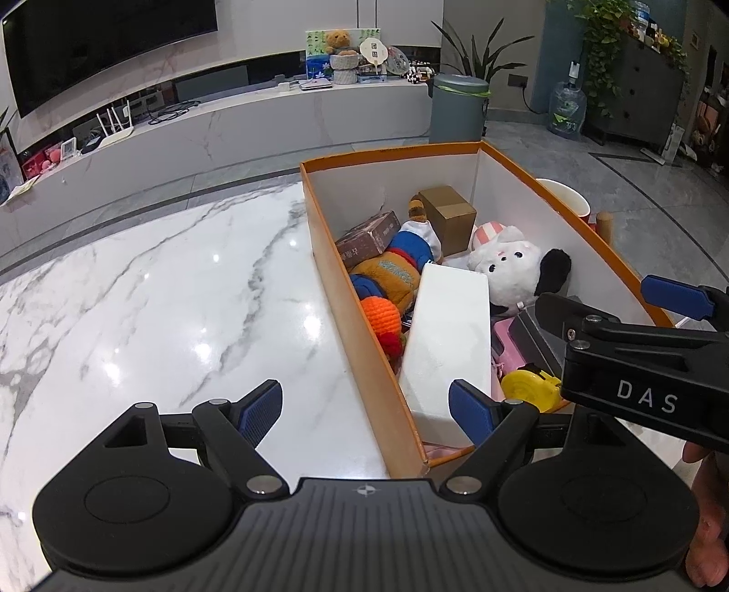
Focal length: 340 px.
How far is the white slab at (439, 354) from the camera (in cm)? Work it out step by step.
Actual span ~ 6.0 cm
Edges: (406, 347), (491, 367)
Span in the image = sqrt((491 - 406)**2 + (367 - 347)**2) = 87 px
Depth = focal length * actual span / span in the image = 340 * 6.0 / 87 = 23.4 cm
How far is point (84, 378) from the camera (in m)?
0.290
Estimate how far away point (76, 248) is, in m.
1.148
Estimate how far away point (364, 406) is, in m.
0.285
